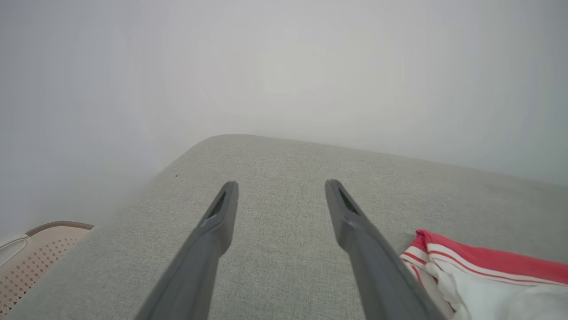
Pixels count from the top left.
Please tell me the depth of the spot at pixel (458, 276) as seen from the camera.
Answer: 19.8 centimetres
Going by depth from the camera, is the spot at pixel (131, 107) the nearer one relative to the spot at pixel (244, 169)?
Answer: No
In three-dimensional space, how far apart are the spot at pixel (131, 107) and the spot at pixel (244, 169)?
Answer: 56.4 centimetres
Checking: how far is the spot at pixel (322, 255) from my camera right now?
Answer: 22.9 centimetres
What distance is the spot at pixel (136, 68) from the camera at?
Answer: 64.5 centimetres
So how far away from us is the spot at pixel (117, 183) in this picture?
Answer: 73.8 centimetres
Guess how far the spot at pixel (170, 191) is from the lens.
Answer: 32.4 centimetres
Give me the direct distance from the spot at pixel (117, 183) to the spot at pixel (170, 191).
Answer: 58.0 centimetres
